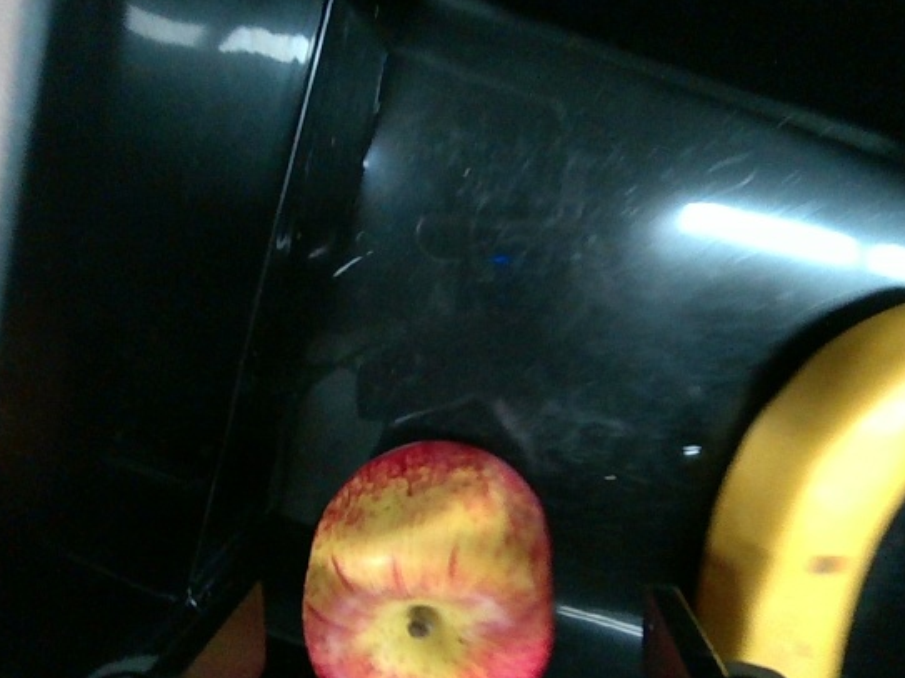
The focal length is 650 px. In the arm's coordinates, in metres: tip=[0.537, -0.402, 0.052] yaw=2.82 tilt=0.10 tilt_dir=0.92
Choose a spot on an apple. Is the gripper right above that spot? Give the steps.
Apple: pixel (429, 613)
Going straight down, the gripper lands at: (453, 621)
Error right in the image: about -0.005 m
Error up in the image: about 0.008 m
Image right, in the arm's axes = (cos(yaw), sin(yaw)) = (cos(2.82), sin(2.82)) = (-0.949, 0.316)
Image up, in the arm's axes = (-sin(yaw), cos(yaw)) = (-0.316, -0.949)
Move = error right * image right + error up * image up = -0.005 * (-0.949, 0.316) + 0.008 * (-0.316, -0.949) = (0.002, -0.009) m
Target = tip + move = (0.537, -0.402) + (0.002, -0.009) = (0.539, -0.411) m
Distance to move = sqrt(0.002^2 + (-0.009)^2) = 0.009 m
Lined up (within 0.02 m)? 0.009 < 0.02, so yes
